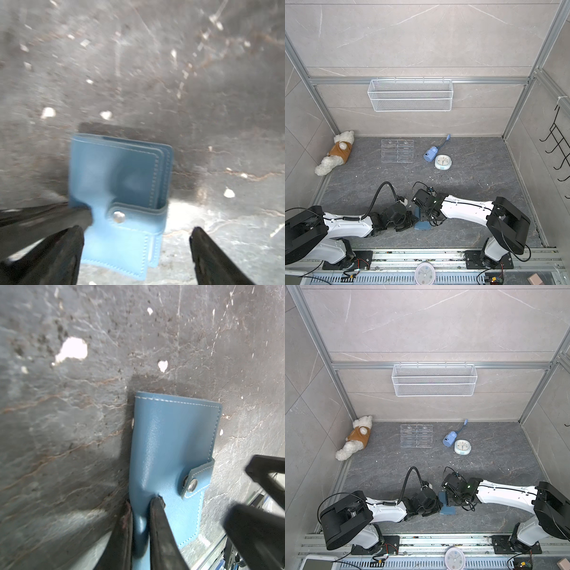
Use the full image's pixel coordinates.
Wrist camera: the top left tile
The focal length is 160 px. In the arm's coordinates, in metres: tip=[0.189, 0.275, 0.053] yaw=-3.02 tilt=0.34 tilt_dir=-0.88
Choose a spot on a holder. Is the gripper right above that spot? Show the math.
Holder: at (117, 173)
Where the gripper would land: (142, 210)
Offset right in the picture ≈ -0.020 m
Offset up in the picture ≈ 0.025 m
Picture right, in the arm's axes = (cos(yaw), sin(yaw)) = (cos(-3.02), sin(-3.02)) = (-0.993, -0.121)
Picture up, in the arm's axes = (-sin(yaw), cos(yaw)) = (0.121, -0.993)
Move = offset right × picture right + offset up × picture up = -0.020 × (-0.993, -0.121) + 0.025 × (0.121, -0.993) = (0.023, -0.022) m
Goal = tip + move = (0.189, 0.275) + (0.023, -0.022) = (0.212, 0.253) m
Distance to move = √(0.023² + (-0.022)²) = 0.032 m
Lined up (within 0.02 m)? 0.032 ≥ 0.02, so no
